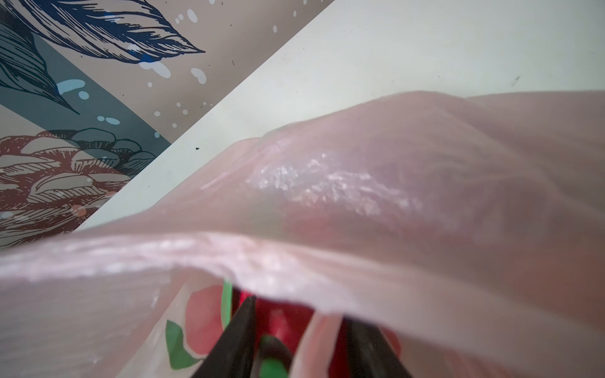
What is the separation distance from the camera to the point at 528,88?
0.658 feet

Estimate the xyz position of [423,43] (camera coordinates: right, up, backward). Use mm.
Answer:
(152, 166, -264)

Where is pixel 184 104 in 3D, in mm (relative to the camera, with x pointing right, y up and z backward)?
(-204, 132, -369)

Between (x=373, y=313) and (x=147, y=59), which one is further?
(x=147, y=59)

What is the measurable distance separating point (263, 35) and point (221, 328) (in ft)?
1.412

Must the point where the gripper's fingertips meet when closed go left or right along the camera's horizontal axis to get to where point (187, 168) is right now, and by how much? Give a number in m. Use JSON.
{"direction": "left", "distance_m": 0.152}

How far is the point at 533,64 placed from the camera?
0.210 m

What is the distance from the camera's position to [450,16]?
0.889 feet

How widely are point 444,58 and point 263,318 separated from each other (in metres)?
0.305

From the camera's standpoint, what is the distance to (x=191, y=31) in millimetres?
322

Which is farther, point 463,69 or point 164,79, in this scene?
point 164,79

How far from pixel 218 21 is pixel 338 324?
41.7 centimetres

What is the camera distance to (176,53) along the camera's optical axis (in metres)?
0.325

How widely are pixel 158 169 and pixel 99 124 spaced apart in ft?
0.365

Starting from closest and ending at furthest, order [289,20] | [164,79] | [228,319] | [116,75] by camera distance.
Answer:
[228,319] → [116,75] → [164,79] → [289,20]

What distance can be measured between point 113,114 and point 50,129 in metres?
0.070

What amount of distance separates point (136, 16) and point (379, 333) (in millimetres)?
406

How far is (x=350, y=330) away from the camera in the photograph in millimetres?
80

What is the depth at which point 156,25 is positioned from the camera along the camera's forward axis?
293 mm

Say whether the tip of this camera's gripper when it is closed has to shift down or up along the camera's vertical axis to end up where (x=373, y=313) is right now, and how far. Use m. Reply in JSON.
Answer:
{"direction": "down", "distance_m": 0.029}

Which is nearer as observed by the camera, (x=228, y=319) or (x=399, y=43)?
(x=228, y=319)

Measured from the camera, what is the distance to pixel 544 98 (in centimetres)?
19.2

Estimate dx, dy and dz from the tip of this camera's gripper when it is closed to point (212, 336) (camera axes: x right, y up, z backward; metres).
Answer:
(-0.063, -0.050, -0.057)

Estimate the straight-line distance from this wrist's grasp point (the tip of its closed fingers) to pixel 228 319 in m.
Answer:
0.053

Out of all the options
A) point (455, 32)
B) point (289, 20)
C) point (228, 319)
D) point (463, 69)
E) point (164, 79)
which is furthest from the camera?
point (289, 20)

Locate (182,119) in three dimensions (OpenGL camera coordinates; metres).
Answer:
(-0.214, 0.111, -0.381)

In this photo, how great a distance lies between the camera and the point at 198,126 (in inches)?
12.58
